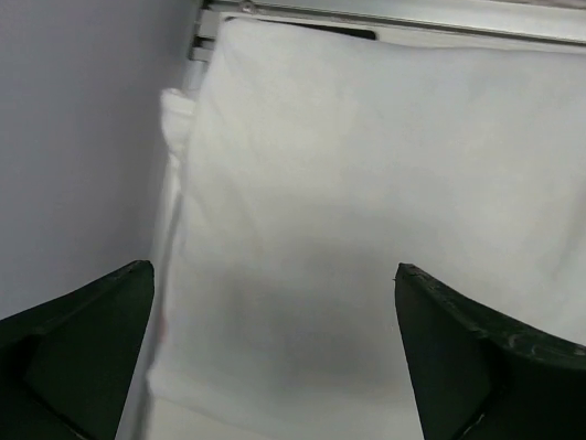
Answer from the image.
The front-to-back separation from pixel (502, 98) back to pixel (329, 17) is 4.2 centimeters.
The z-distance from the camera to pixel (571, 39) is 27.0 centimeters.
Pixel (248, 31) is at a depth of 29.0 centimeters.
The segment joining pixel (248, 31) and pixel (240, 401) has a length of 24.7 centimeters.
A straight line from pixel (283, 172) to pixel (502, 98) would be 14.2 centimeters long.
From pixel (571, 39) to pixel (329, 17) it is 15.5 centimeters.
